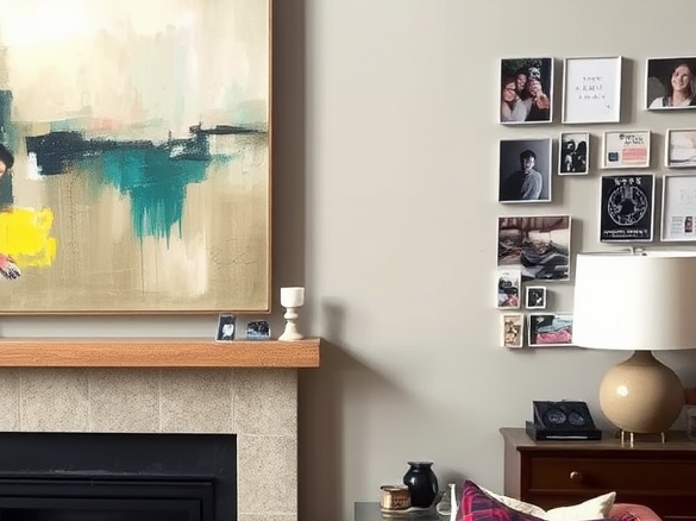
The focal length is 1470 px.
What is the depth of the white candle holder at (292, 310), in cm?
516.4
